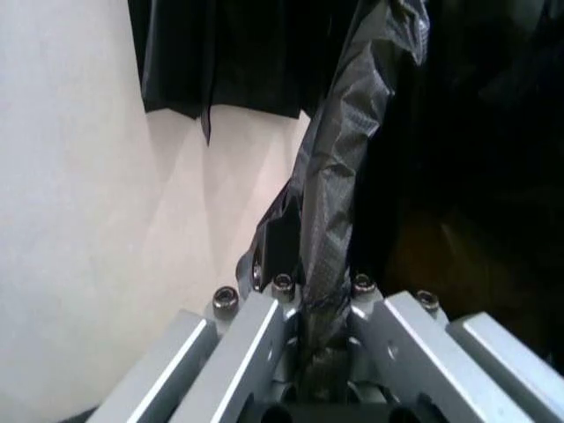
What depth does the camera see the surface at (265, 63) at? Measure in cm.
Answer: I'd estimate 36.9 cm.
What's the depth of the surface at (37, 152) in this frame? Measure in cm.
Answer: Maybe 31.4 cm.
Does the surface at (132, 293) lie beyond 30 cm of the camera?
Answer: yes
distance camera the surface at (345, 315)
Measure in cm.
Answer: The surface at (345, 315) sits about 9.4 cm away.
